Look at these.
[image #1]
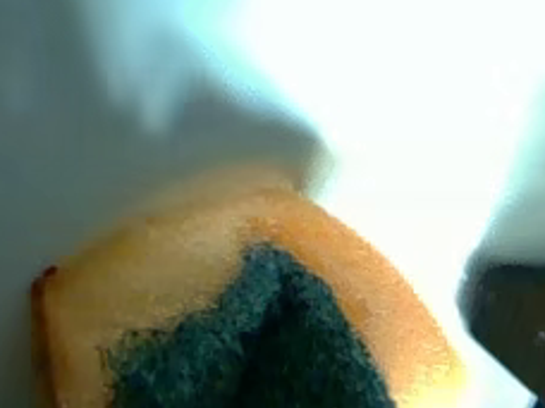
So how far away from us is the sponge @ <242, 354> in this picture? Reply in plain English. The sponge @ <242, 354> sits 2.9 inches from the camera.
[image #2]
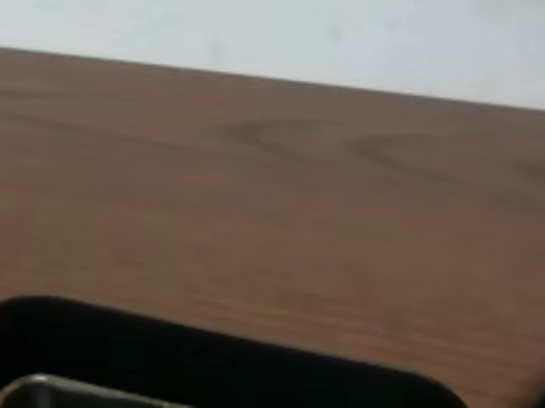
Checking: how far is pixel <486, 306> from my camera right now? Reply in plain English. The distance from the camera to pixel <486, 306> is 16.0 inches.
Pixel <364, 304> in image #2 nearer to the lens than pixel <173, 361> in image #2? No
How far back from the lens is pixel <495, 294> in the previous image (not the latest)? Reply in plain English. Looking through the camera, pixel <495, 294> in the previous image (not the latest) is about 5.8 inches away.
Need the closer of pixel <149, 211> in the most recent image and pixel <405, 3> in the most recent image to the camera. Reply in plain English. Of pixel <149, 211> in the most recent image and pixel <405, 3> in the most recent image, nearest the camera position is pixel <149, 211> in the most recent image.
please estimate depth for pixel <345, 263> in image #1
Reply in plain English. The range from the camera to pixel <345, 263> in image #1 is 3.3 inches.
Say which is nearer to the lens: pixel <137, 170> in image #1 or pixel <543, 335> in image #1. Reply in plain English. Comparing pixel <137, 170> in image #1 and pixel <543, 335> in image #1, the smaller distance from the camera belongs to pixel <137, 170> in image #1.
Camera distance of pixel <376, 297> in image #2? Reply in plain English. The z-distance from the camera to pixel <376, 297> in image #2 is 15.9 inches.
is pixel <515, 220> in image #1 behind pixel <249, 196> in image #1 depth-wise Yes
